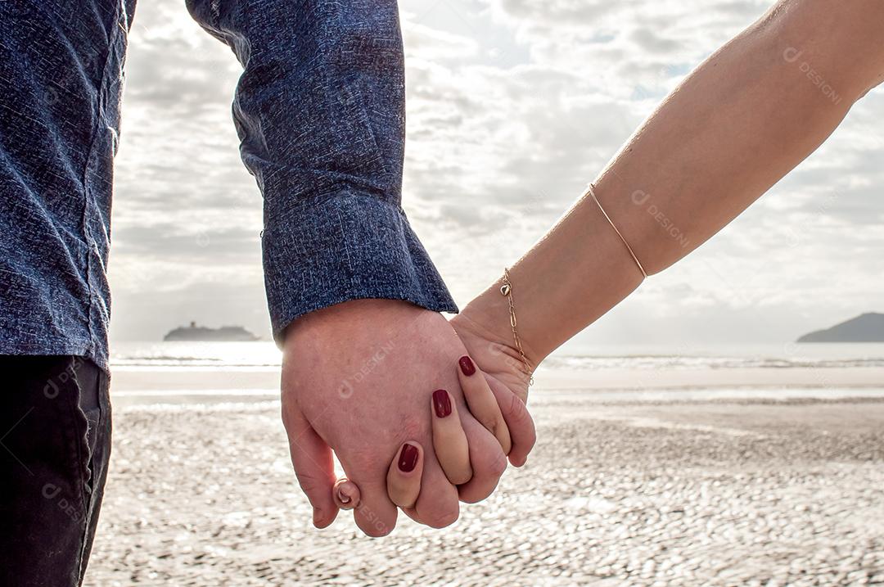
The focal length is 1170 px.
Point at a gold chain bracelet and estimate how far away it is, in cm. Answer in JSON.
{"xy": [514, 323], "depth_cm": 56.3}
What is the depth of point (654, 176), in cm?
52.2
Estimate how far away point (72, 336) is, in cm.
36.4
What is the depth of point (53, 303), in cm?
36.2
